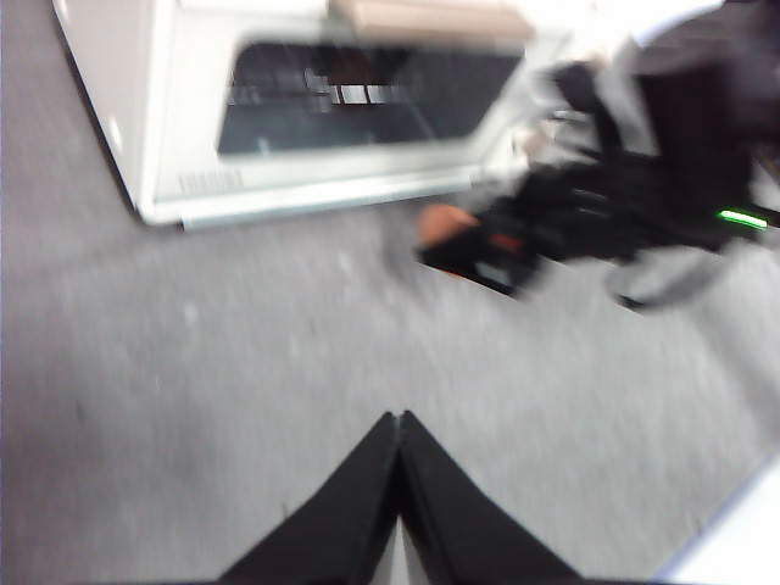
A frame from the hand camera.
The oven near (172, 135), left of the hand or right of it?
a: right b: left
Answer: b
How far ahead along the tool axis is the egg near (447, 227) from the TCP?
a: 27.5 centimetres b: 18.2 centimetres c: 41.6 centimetres
Answer: a
How far to the left or right of where the gripper is pointing is the egg near (447, 227)?
a: left by 3.3 centimetres b: right by 3.3 centimetres
Answer: b
image from the wrist: is it up or down to get on the oven near (172, 135)
a: up b: down
Answer: a
